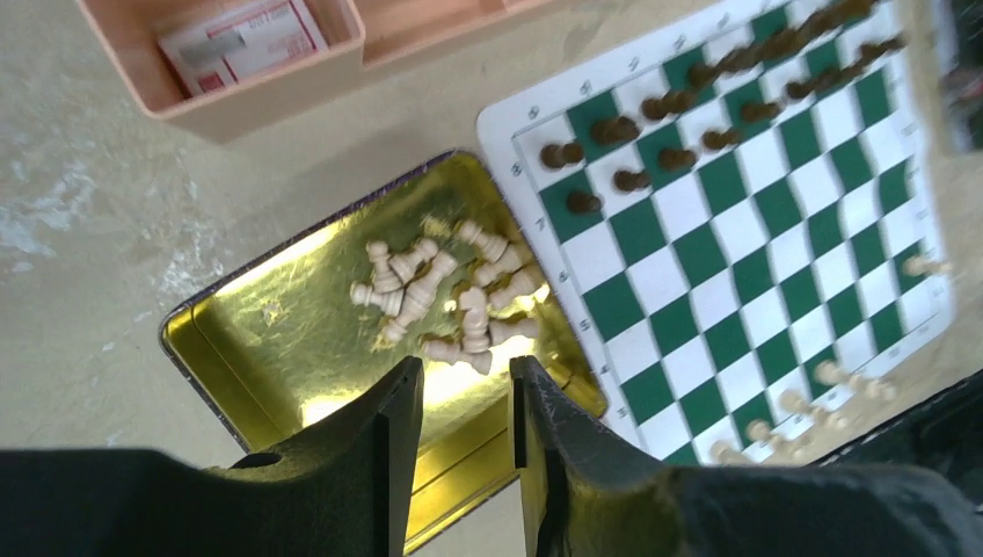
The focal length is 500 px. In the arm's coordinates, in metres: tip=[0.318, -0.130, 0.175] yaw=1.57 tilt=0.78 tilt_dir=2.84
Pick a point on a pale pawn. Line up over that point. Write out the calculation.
Pale pawn: pixel (366, 298)
Going straight down, the gripper lands at: (414, 305)
Offset right in the image: about -0.025 m
Offset up in the image: about 0.004 m
Image right, in the arm's axes = (cos(yaw), sin(yaw)) = (cos(1.57), sin(1.57)) = (0.001, 1.000)
Image up, in the arm's axes = (-sin(yaw), cos(yaw)) = (-1.000, 0.001)
Move = offset right * image right + offset up * image up = -0.025 * (0.001, 1.000) + 0.004 * (-1.000, 0.001) = (-0.004, -0.025) m
Target = tip + move = (0.318, -0.130) + (-0.004, -0.025) = (0.314, -0.155) m
Length of the move = sqrt((-0.004)^2 + (-0.025)^2) = 0.025 m
Lined up already (within 0.02 m)? 0.025 >= 0.02, so no
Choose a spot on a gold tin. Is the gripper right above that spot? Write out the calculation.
Gold tin: pixel (275, 347)
Going straight down, the gripper lands at: (414, 305)
Offset right in the image: about -0.074 m
Offset up in the image: about -0.023 m
Image right, in the arm's axes = (cos(yaw), sin(yaw)) = (cos(1.57), sin(1.57)) = (0.001, 1.000)
Image up, in the arm's axes = (-sin(yaw), cos(yaw)) = (-1.000, 0.001)
Move = offset right * image right + offset up * image up = -0.074 * (0.001, 1.000) + (-0.023) * (-1.000, 0.001) = (0.023, -0.074) m
Target = tip + move = (0.318, -0.130) + (0.023, -0.074) = (0.341, -0.204) m
Length of the move = sqrt(0.023^2 + (-0.074)^2) = 0.077 m
Lined up (within 0.02 m)? 0.077 >= 0.02, so no
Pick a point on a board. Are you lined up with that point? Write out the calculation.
Board: pixel (728, 279)
Going straight down, the gripper lands at: (414, 305)
Offset right in the image: about 0.229 m
Offset up in the image: about 0.010 m
Image right, in the arm's axes = (cos(yaw), sin(yaw)) = (cos(1.57), sin(1.57)) = (0.001, 1.000)
Image up, in the arm's axes = (-sin(yaw), cos(yaw)) = (-1.000, 0.001)
Move = offset right * image right + offset up * image up = 0.229 * (0.001, 1.000) + 0.010 * (-1.000, 0.001) = (-0.010, 0.229) m
Target = tip + move = (0.318, -0.130) + (-0.010, 0.229) = (0.308, 0.099) m
Length of the move = sqrt((-0.010)^2 + 0.229^2) = 0.229 m
Lined up (within 0.02 m)? 0.229 >= 0.02, so no
